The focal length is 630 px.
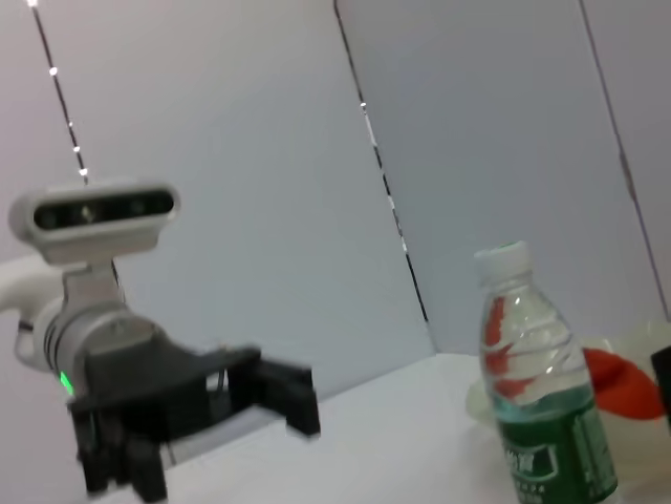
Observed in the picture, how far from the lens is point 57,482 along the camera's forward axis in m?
0.748

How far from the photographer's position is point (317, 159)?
0.903 metres

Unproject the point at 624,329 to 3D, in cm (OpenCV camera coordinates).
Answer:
(28.6, 7.7, 65.1)

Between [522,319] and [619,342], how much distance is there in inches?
10.20

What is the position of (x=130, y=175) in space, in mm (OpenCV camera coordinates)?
(-268, -98, 806)

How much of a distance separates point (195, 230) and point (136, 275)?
9.3 cm

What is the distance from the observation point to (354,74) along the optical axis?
36.72 inches

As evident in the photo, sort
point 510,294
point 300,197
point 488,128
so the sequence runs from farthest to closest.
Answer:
point 300,197 → point 488,128 → point 510,294

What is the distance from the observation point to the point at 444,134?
0.803 m

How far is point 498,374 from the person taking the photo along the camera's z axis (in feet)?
1.205

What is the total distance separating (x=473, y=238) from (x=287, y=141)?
29.1 cm

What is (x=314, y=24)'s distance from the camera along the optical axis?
0.916 m

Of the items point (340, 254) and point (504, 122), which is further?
point (340, 254)

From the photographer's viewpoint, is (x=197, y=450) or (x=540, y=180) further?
(x=197, y=450)

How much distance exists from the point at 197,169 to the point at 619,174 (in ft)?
1.673

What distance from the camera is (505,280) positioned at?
0.366 metres

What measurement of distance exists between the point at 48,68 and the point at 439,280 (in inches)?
22.55

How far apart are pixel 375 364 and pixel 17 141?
0.546 m

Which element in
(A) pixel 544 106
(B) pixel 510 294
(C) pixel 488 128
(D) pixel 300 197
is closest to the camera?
(B) pixel 510 294

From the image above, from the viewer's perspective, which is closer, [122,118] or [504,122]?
[504,122]

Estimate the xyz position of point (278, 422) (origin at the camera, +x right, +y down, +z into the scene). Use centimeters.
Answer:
(-8.4, 22.1, 83.1)

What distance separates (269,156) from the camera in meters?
0.877

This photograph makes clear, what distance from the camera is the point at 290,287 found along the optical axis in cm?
87.6
